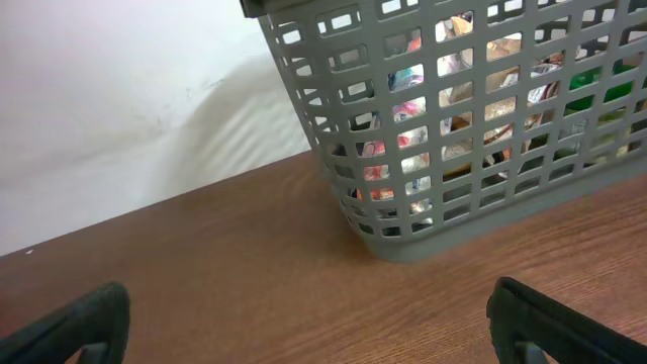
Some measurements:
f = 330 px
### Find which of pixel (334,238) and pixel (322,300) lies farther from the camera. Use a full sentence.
Of pixel (334,238) and pixel (322,300), the one with the larger depth is pixel (334,238).

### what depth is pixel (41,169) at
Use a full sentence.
The range from the camera to pixel (41,169) is 54 centimetres.

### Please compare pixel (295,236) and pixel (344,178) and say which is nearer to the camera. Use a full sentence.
Between pixel (295,236) and pixel (344,178), the lens is nearest to pixel (344,178).

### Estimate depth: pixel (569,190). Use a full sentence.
Looking through the camera, pixel (569,190) is about 33 centimetres away.

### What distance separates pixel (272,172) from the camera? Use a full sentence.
Relative to the camera, pixel (272,172) sits at a depth of 60 centimetres.

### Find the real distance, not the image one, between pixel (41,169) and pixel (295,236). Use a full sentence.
The real-world distance between pixel (41,169) and pixel (295,236) is approximately 46 centimetres.

